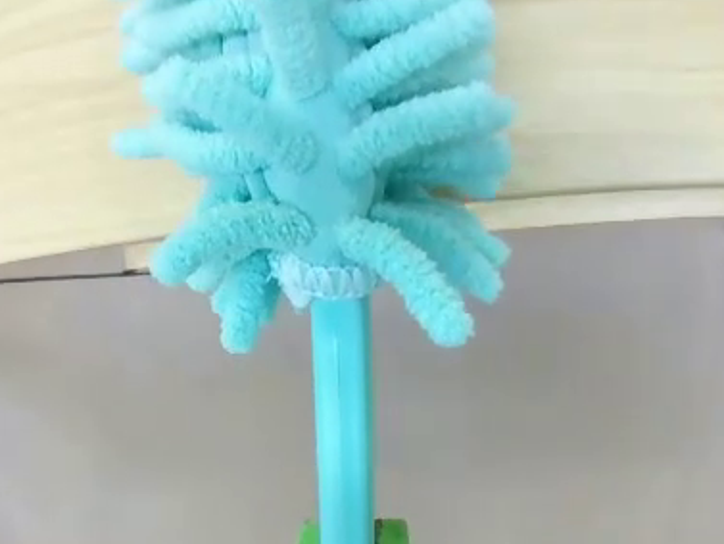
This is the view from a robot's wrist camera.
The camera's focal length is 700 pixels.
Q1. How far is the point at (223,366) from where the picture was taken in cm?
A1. 56.5

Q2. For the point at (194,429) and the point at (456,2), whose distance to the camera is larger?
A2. point at (194,429)

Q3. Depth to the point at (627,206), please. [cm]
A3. 17.3

